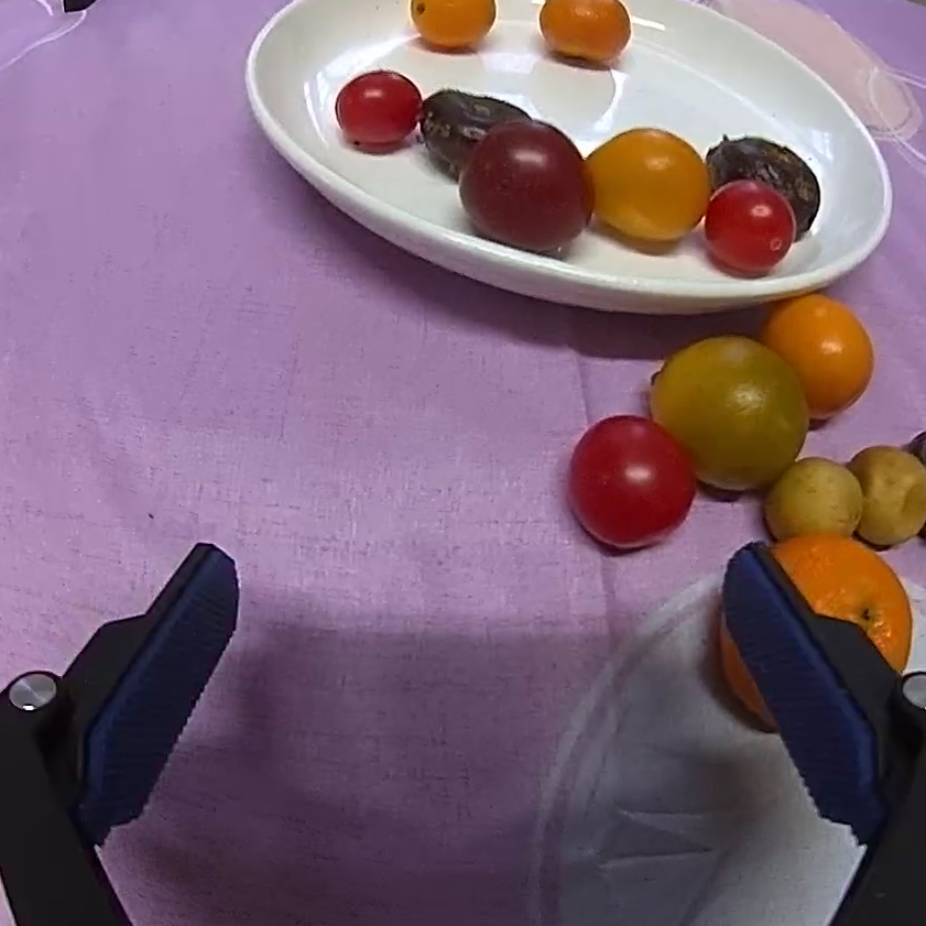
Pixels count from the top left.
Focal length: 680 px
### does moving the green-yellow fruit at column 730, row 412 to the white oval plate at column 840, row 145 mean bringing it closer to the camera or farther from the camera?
farther

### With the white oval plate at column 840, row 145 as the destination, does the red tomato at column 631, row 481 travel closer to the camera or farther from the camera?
farther

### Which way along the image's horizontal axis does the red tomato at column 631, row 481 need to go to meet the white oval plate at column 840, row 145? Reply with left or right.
right

